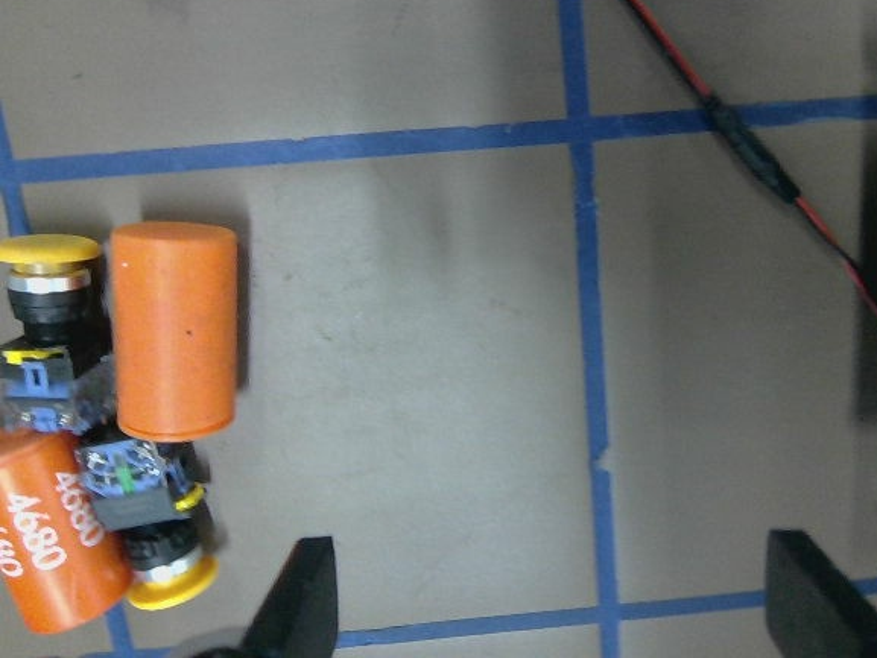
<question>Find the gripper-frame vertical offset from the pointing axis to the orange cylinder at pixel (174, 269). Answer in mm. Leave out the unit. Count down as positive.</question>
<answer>-55</answer>
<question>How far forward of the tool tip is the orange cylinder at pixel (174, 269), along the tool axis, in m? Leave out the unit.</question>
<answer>0.108</answer>
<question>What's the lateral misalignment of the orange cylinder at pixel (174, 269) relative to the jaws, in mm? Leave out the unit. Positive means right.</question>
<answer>-131</answer>
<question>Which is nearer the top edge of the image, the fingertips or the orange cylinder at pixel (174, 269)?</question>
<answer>the orange cylinder at pixel (174, 269)</answer>
